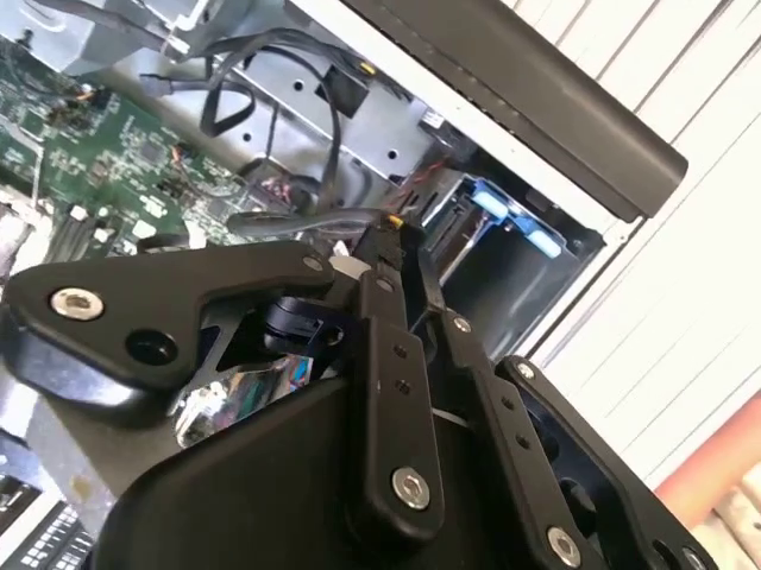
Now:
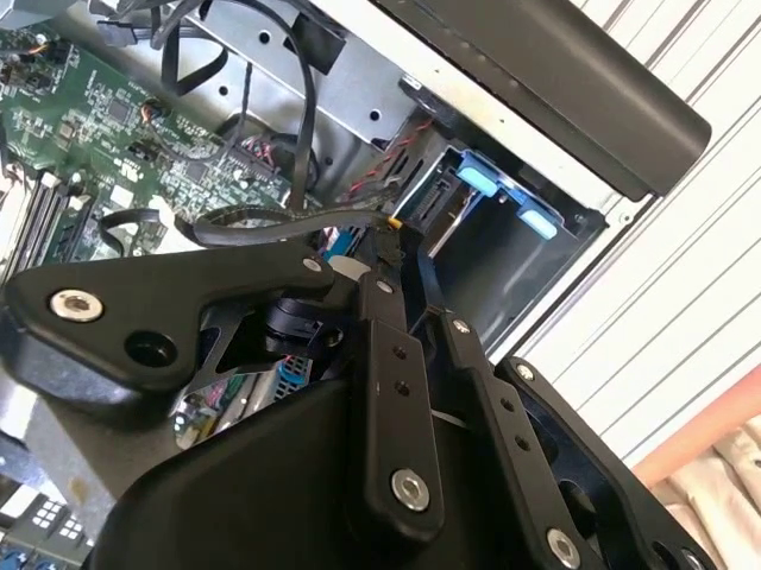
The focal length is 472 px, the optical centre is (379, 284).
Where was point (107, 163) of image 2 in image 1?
[133, 199]
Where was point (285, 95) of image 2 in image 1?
[305, 142]
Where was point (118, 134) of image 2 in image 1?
[147, 174]
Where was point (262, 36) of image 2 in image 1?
[296, 84]
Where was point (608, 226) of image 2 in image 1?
[605, 244]
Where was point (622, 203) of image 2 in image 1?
[617, 225]
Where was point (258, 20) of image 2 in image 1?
[294, 71]
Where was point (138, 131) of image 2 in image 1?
[166, 171]
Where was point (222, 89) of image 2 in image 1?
[246, 136]
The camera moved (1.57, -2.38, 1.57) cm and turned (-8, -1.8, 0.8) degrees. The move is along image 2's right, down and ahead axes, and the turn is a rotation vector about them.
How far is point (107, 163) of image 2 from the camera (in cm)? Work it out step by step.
Match in image 1: (133, 199)
Lens distortion: small
Corrected for the turn = (133, 199) rotated by (8, 1.8, -0.8) degrees = (142, 134)
Parallax in x = 142 - 107 = 35 px
Pixels from centre = 142 - 379 = -237 px
Depth = (focal length · move right - pixels from centre · move ahead) / parallax = (472 · 1.57 - (-237) · 1.57) / 35 = (741.04 - (-372.09)) / 35 = 1113.13 / 35 = 31.8 cm
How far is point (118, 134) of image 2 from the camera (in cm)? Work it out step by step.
Match in image 1: (147, 174)
Lens distortion: small
Corrected for the turn = (147, 174) rotated by (8, 1.8, -0.8) degrees = (154, 107)
Parallax in x = 154 - 118 = 36 px
Pixels from centre = 154 - 379 = -225 px
Depth = (focal length · move right - pixels from centre · move ahead) / parallax = (472 · 1.57 - (-225) · 1.57) / 36 = (741.04 - (-353.25)) / 36 = 1094.29 / 36 = 30.4 cm
